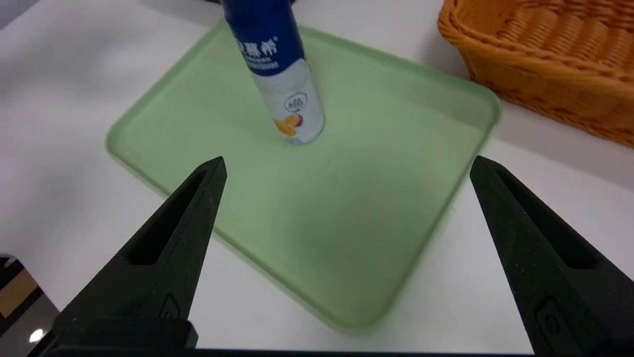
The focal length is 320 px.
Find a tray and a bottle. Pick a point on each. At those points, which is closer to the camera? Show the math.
Tray: pixel (335, 204), depth ≈ 30.2 cm
Bottle: pixel (260, 19), depth ≈ 21.1 cm
Comparison: 21.1 < 30.2
Closer: bottle
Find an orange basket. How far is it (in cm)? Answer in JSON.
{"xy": [527, 53], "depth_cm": 23.8}
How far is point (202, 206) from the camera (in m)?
0.10
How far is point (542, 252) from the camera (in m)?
0.08
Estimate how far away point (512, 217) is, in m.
0.09
